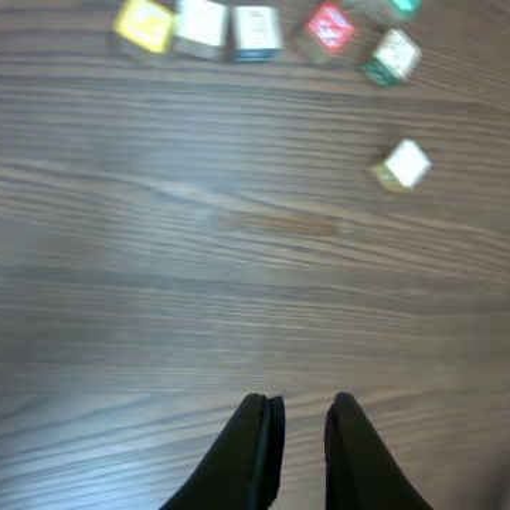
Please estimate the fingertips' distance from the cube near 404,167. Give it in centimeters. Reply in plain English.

I estimate 32.6 cm.

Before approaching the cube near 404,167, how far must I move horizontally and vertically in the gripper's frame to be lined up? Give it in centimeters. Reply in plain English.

Move 9.8 cm to the right and 3.2 cm down.

